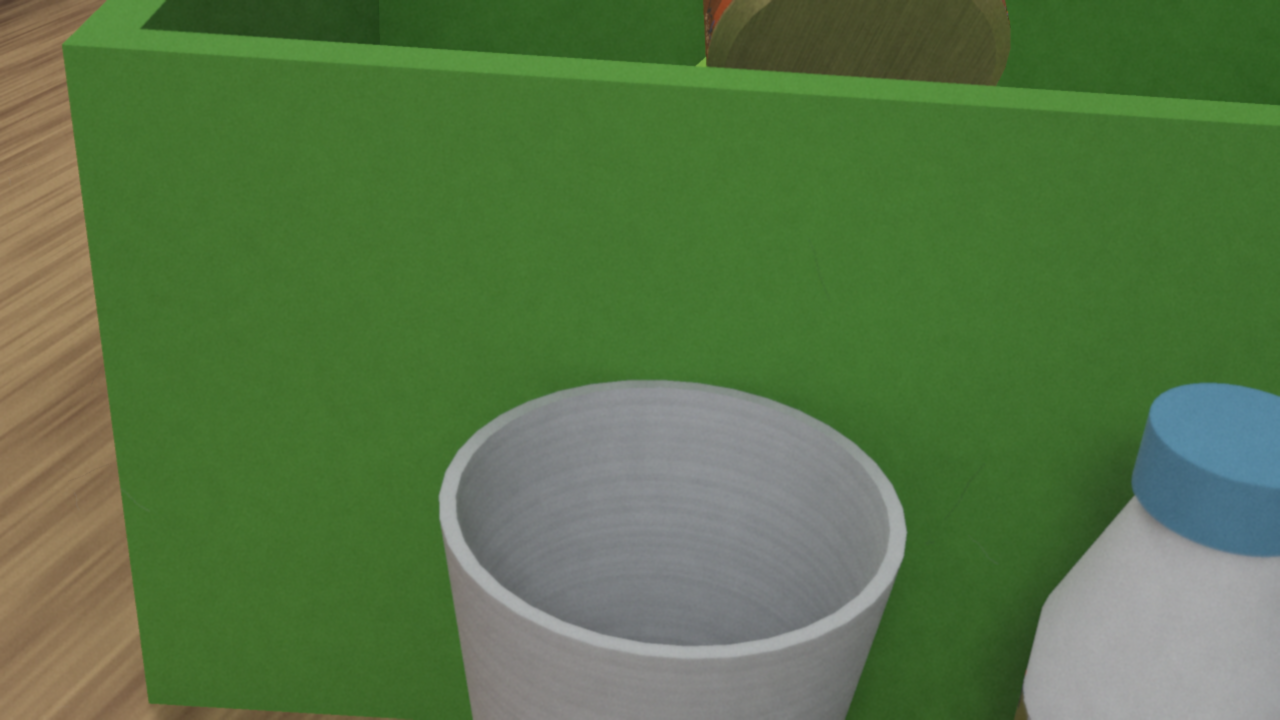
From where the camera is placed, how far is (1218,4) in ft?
1.916

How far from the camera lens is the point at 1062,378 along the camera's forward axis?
333mm

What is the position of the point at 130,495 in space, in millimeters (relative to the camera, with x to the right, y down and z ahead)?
(-116, 31, 354)

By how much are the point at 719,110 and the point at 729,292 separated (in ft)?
0.132

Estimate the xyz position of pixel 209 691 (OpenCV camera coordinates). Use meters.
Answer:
(-0.106, 0.082, 0.384)

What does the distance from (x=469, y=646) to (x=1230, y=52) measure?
43.2 cm

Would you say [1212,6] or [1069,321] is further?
[1212,6]

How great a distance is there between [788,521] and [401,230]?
0.102 metres

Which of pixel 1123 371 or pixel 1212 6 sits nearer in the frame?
pixel 1123 371

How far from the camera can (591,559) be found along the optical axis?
345mm

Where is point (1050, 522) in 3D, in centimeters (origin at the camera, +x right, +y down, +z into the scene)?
(9.3, 3.7, 35.2)

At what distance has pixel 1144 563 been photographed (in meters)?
0.250

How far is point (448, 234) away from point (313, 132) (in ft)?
0.110

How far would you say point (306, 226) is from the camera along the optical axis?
1.045ft

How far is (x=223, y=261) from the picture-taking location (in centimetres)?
32.3

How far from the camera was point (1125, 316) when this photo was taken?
325 mm

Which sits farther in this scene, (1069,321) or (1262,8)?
(1262,8)

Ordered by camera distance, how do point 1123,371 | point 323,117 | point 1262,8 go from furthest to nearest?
point 1262,8, point 1123,371, point 323,117

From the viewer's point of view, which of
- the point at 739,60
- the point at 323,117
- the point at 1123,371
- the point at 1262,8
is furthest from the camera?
the point at 1262,8

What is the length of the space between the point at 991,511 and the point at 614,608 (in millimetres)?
88

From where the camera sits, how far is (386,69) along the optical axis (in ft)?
0.987

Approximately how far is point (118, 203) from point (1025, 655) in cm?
23.0

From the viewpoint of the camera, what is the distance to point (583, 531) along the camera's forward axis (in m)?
0.341
